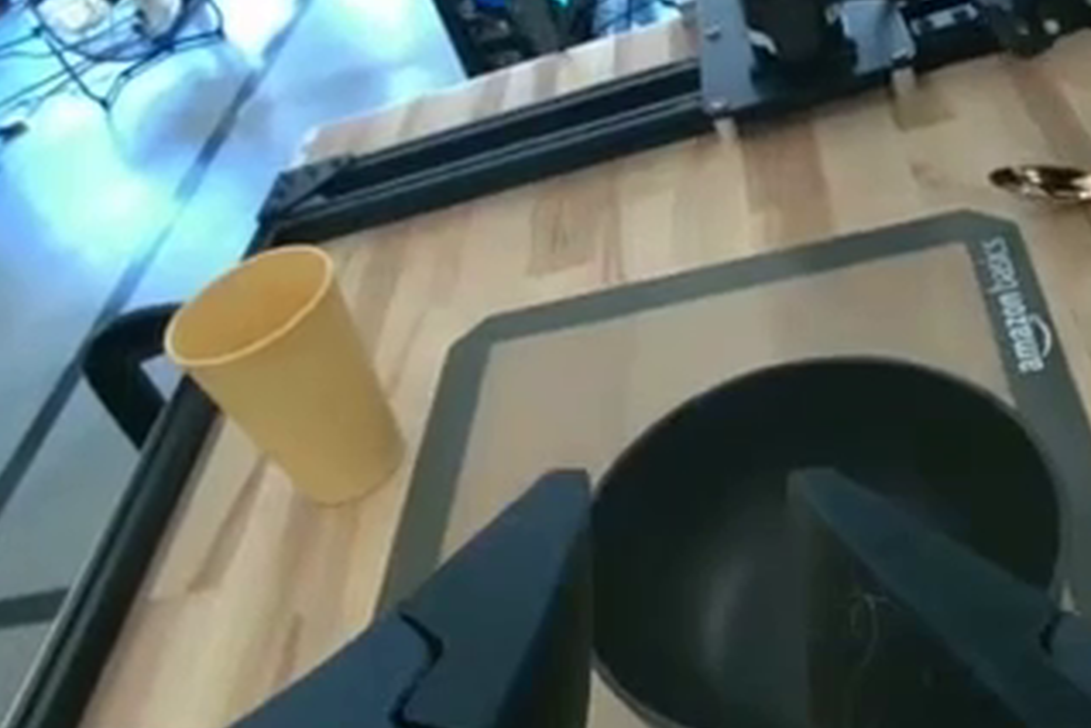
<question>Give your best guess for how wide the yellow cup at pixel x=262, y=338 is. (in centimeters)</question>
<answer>6.9 cm</answer>
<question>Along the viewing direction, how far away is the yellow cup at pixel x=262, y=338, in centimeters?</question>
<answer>52.6 cm</answer>
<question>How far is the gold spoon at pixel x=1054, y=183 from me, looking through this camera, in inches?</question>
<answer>21.3 in</answer>
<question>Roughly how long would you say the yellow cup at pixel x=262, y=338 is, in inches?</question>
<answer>4.8 in</answer>
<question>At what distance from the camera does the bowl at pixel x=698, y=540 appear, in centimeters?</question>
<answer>40.2 cm</answer>
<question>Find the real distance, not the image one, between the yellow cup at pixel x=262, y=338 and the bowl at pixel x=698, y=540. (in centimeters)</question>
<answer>24.2 cm</answer>
